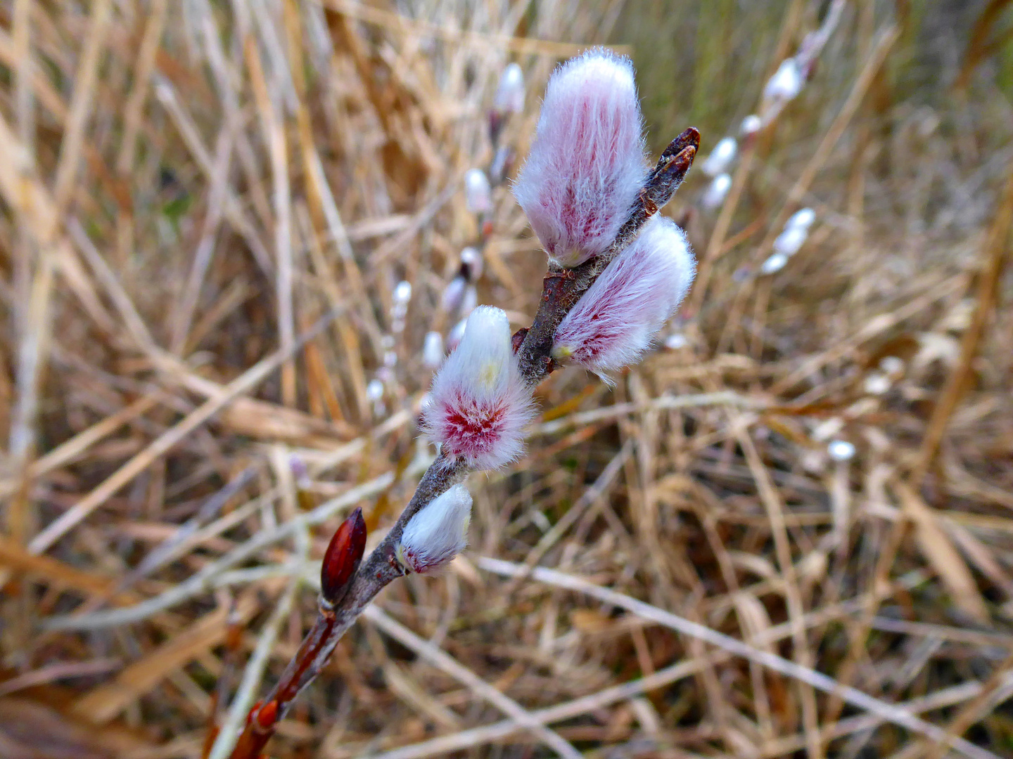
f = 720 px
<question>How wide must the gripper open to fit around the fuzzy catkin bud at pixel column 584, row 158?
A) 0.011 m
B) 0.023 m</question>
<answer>A</answer>
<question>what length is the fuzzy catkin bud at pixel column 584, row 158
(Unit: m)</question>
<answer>0.020 m</answer>
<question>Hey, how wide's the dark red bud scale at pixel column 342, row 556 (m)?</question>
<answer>0.004 m</answer>
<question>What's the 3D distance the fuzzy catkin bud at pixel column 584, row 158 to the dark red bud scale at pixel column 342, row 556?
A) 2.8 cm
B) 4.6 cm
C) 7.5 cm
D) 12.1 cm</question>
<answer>B</answer>
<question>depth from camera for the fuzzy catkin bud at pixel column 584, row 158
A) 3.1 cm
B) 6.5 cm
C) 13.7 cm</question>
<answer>B</answer>
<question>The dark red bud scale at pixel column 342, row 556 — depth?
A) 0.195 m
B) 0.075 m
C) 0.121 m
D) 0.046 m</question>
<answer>B</answer>
